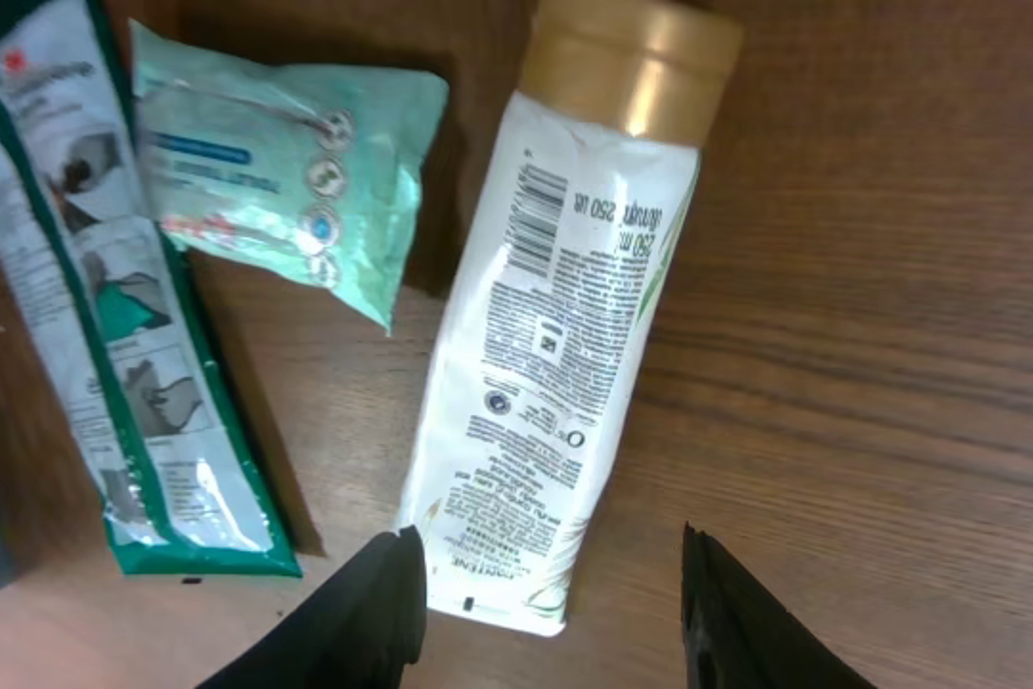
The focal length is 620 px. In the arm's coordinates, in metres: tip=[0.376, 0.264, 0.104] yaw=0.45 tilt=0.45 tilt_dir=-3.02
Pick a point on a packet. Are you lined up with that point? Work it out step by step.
Packet: pixel (284, 146)
Going straight down, the gripper lands at: (685, 366)
Error right in the image ≈ -0.124 m
Error up in the image ≈ 0.064 m
Image right, in the arm's axes = (cos(yaw), sin(yaw)) = (cos(0.45), sin(0.45)) = (0.900, 0.435)
Image up, in the arm's axes = (-sin(yaw), cos(yaw)) = (-0.435, 0.900)
Move = error right * image right + error up * image up = -0.124 * (0.900, 0.435) + 0.064 * (-0.435, 0.900) = (-0.139, 0.004) m
Target = tip + move = (0.376, 0.264) + (-0.139, 0.004) = (0.237, 0.268) m
Distance to move = sqrt((-0.139)^2 + 0.004^2) = 0.139 m
Lined up (within 0.02 m)? 0.139 >= 0.02, so no
